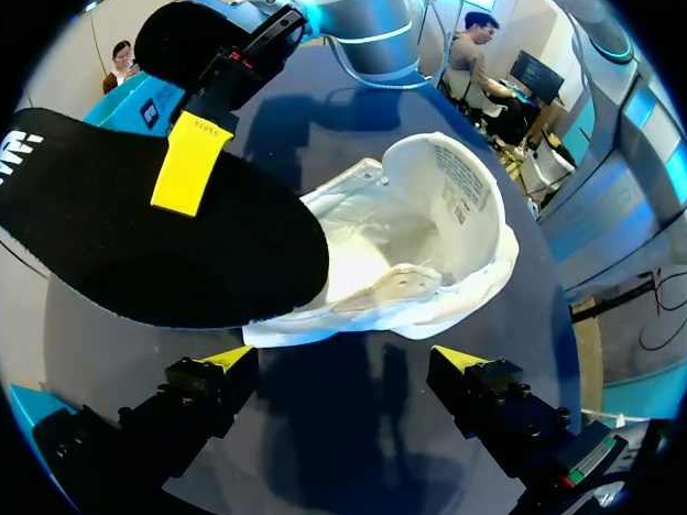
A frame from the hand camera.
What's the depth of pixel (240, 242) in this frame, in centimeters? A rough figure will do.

9 centimeters

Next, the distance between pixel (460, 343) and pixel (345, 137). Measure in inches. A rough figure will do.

12 inches

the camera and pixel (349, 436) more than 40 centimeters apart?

No

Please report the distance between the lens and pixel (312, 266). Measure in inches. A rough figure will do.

5 inches

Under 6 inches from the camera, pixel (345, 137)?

No

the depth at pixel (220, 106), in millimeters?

77 millimeters

